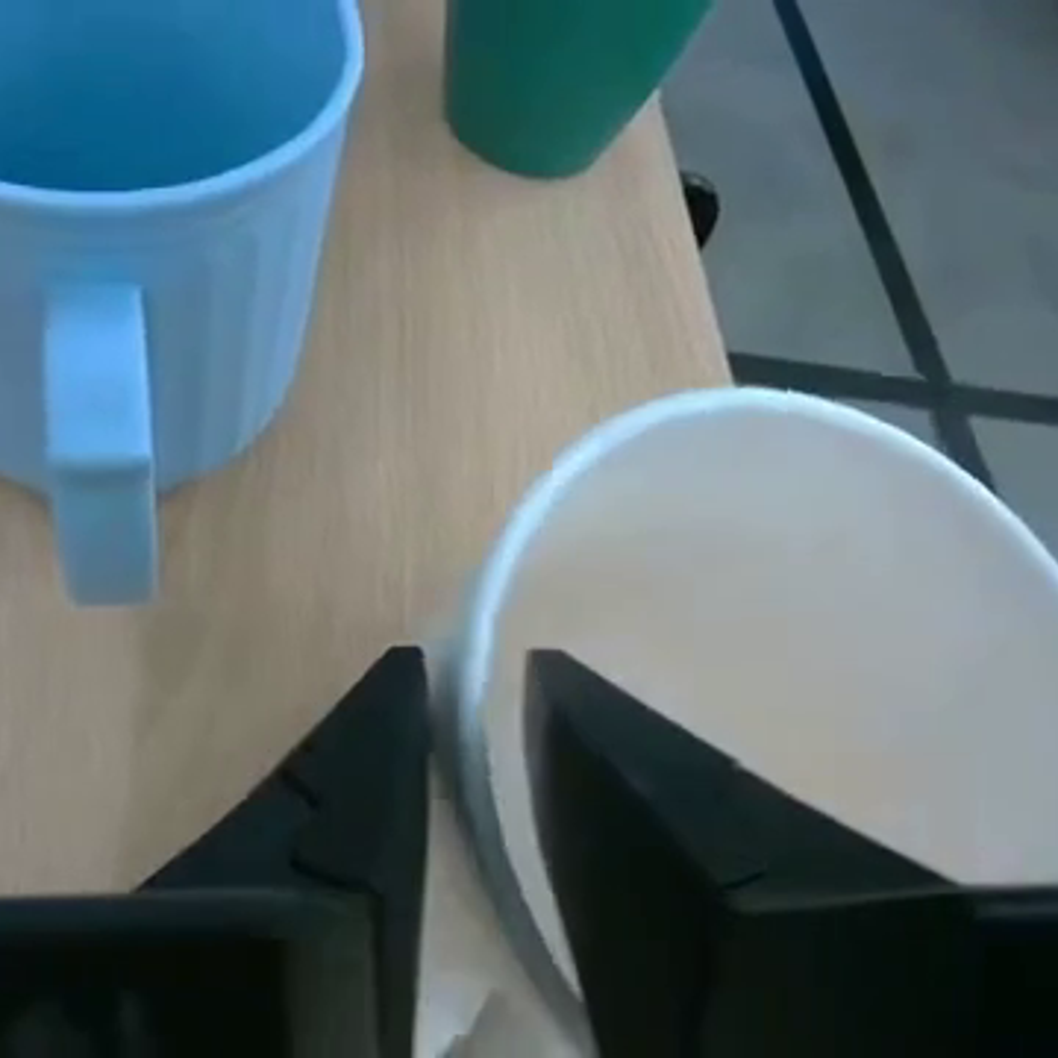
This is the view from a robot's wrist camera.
wondering how long the handle at (101, 471) is
=> ~1.8 in
How much distance separates the camera from the light blue cup at (74, 148)?
=> ~7.7 in
Find the true width of the handle at (101, 471).
=> ~0.5 in
Give the depth of the handle at (101, 471) relative to the camera.
=> ~4.8 in
